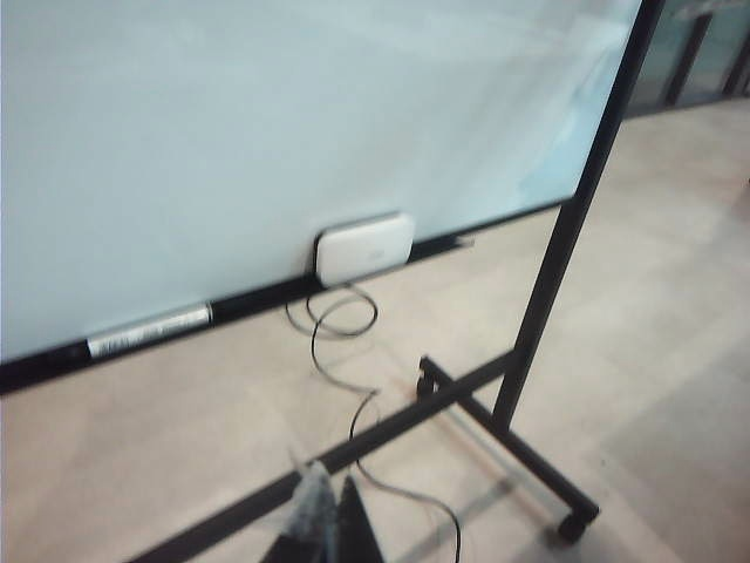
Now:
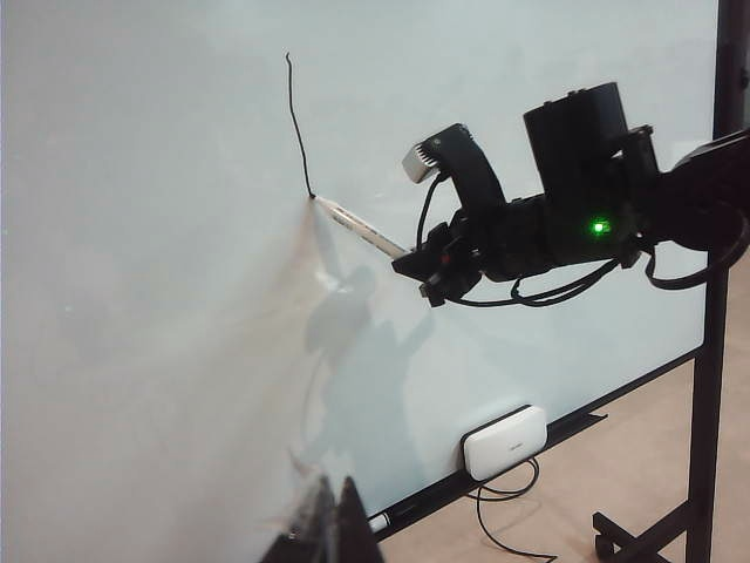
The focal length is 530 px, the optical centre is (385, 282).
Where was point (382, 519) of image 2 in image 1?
[204, 313]
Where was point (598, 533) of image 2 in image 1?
[422, 374]
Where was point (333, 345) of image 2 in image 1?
[154, 53]
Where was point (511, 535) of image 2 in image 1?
[340, 370]
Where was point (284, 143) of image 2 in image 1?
out of view
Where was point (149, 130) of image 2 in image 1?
out of view
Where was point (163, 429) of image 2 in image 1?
out of view
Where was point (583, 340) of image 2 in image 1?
[469, 156]
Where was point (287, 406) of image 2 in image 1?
[72, 128]
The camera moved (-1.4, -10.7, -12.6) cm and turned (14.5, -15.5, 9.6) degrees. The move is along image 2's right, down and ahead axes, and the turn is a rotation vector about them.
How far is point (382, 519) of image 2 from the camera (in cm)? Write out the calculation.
Match in image 1: (204, 313)
Lens distortion: small
Corrected for the turn = (204, 313) rotated by (-14.5, 15.5, -9.6) degrees = (368, 466)
Parallax in y = 466 - 519 = -53 px
Pixels from centre = 466 - 282 = 184 px
Depth = (focal length * move down - pixels from centre * move ahead) / parallax = (530 * (-10.7) - 184 * (-12.6)) / (-53) = (-5671 - (-2318.4)) / (-53) = -3352.6 / (-53) = 63.3 cm
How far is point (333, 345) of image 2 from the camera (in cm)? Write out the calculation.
Match in image 1: (154, 53)
Lens distortion: small
Corrected for the turn = (154, 53) rotated by (-14.5, 15.5, -9.6) degrees = (300, 235)
Parallax in y = 235 - 345 = -110 px
Pixels from centre = 235 - 282 = -47 px
Depth = (focal length * move down - pixels from centre * move ahead) / parallax = (530 * (-10.7) - (-47) * (-12.6)) / (-110) = (-5671 - 592.2) / (-110) = -6263.2 / (-110) = 56.9 cm
